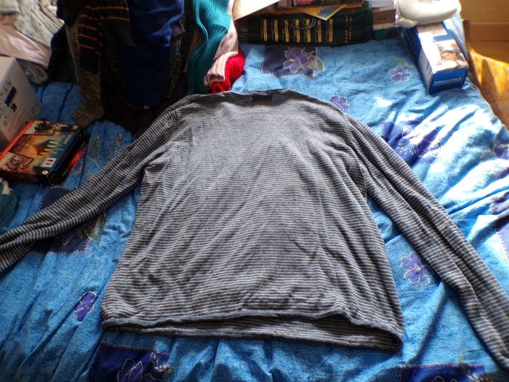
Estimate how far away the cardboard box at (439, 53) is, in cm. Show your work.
Endpoints: (425, 25), (453, 88)
Physical size ~ 20.1 cm
Size in the image = sqrt((453 - 425)**2 + (88 - 25)**2) = 69 px
Focal length ~ 350 px
Depth = focal length * physical size / size in the image = 350 * 20.1 / 69 = 102.0 cm
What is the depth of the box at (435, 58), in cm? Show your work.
Endpoints: (425, 25), (452, 88)
Physical size ~ 20.1 cm
Size in the image = sqrt((452 - 425)**2 + (88 - 25)**2) = 69 px
Depth = focal length * physical size / size in the image = 350 * 20.1 / 69 = 102.0 cm
